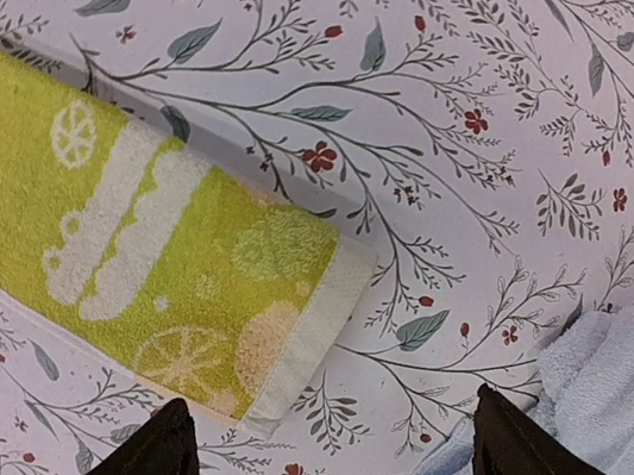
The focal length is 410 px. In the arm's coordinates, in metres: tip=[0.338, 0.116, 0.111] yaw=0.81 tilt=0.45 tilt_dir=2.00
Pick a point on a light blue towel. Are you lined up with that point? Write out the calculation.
Light blue towel: pixel (626, 375)
Spot straight below the gripper: (300, 322)
Gap right in the image: about 0.166 m
Gap up in the image: about -0.041 m
Image right, in the arm's axes = (cos(yaw), sin(yaw)) = (cos(0.81), sin(0.81)) = (0.689, 0.724)
Image up, in the arm's axes = (-sin(yaw), cos(yaw)) = (-0.724, 0.689)
Move = gap right * image right + gap up * image up = 0.166 * (0.689, 0.724) + (-0.041) * (-0.724, 0.689) = (0.144, 0.092) m
Target = tip + move = (0.338, 0.116) + (0.144, 0.092) = (0.482, 0.208) m
Distance to move = sqrt(0.144^2 + 0.092^2) = 0.171 m
Lined up (within 0.02 m)? 0.171 >= 0.02, so no
